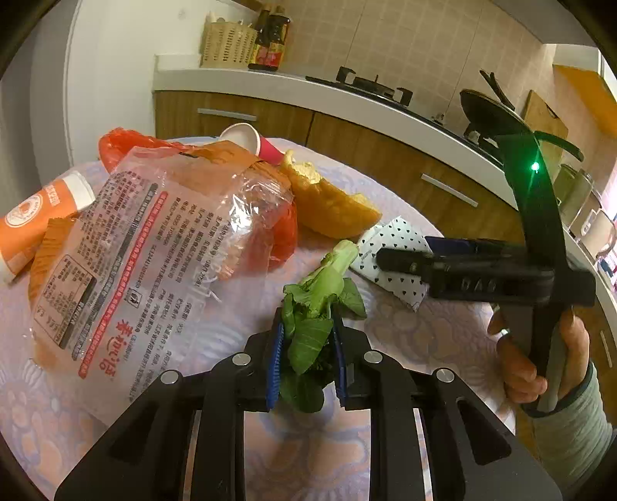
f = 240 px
(1) From pixel (300,250), how far is pixel (355,268) (metres)?
Solution: It's about 0.047 m.
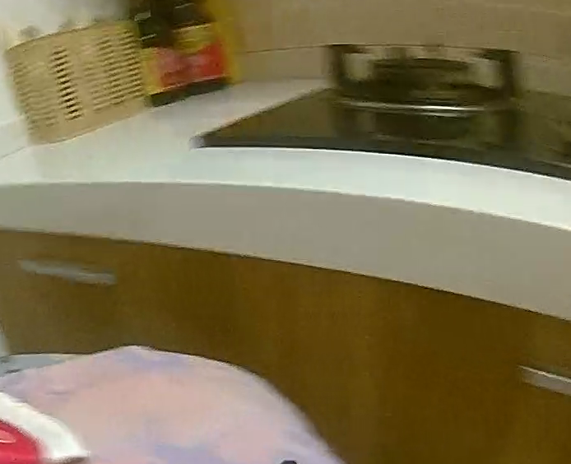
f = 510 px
(2) From pixel (264,283), how far is pixel (459,410) (metres)?
Solution: It's about 0.164 m.
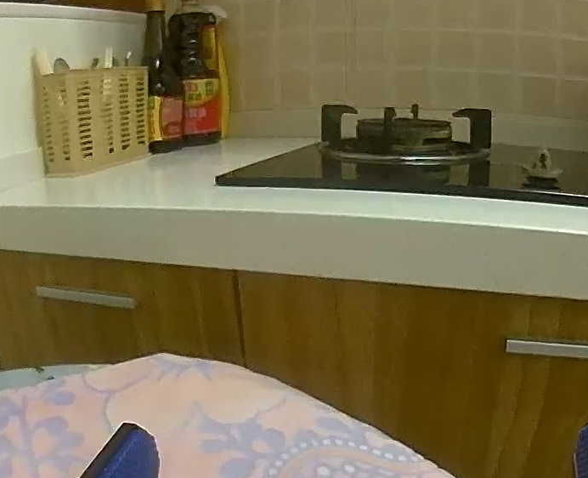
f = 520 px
(3) From pixel (348,32), how far is pixel (336,146) (metres)?
Solution: It's about 0.360 m.
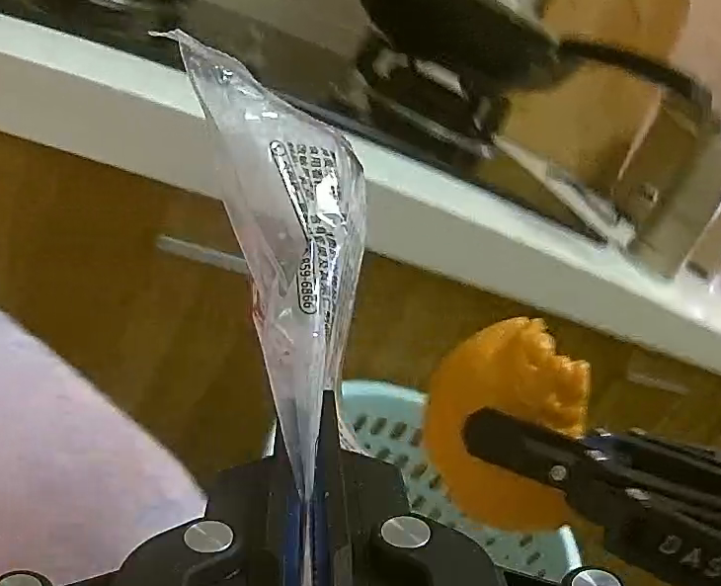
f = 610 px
(4) From pixel (638,231), how far is pixel (13,41) (metres)?
Solution: It's about 0.621 m.
